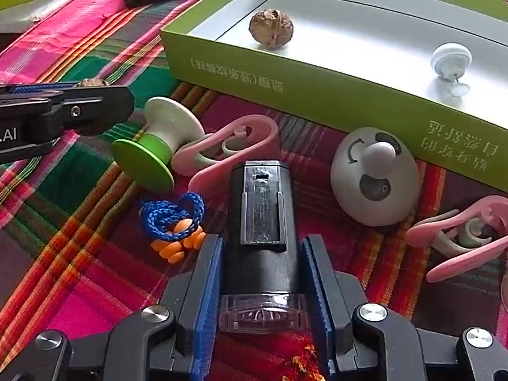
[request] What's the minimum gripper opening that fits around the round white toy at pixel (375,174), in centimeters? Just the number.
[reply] 3.9
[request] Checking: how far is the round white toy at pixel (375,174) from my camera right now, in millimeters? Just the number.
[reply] 133
